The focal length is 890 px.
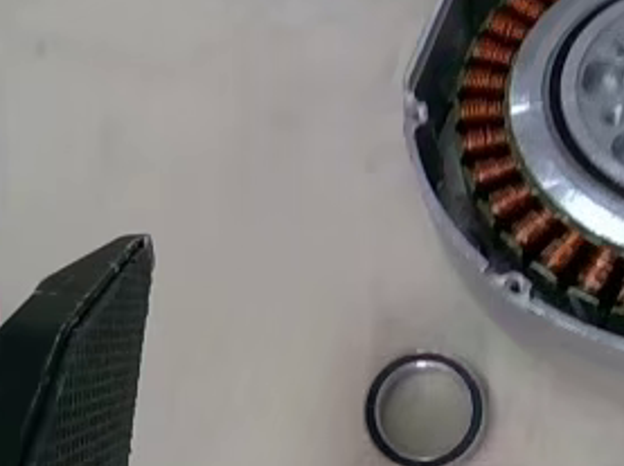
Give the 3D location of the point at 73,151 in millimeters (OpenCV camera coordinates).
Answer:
(-51, -18, 192)

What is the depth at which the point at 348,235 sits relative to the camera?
6.53 inches

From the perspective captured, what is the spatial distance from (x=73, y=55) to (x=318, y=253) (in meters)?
0.08

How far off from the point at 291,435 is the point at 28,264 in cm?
6.7

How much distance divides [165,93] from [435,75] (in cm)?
6.6

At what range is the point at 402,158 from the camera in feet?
0.56

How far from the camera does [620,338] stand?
0.13 metres

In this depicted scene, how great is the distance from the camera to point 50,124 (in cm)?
19.7

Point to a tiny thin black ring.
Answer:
(426,413)

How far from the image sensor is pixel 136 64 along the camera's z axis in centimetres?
19.9

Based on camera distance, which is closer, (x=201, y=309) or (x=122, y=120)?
(x=201, y=309)

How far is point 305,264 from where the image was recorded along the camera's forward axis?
16.6 centimetres

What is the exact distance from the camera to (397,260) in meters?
0.16

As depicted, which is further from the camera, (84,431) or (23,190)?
(23,190)

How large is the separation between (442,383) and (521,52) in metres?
0.06

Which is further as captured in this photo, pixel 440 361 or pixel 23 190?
pixel 23 190

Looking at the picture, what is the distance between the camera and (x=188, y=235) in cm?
17.5

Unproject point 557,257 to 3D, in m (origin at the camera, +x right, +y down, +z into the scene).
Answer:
(0.037, 0.003, 0.135)
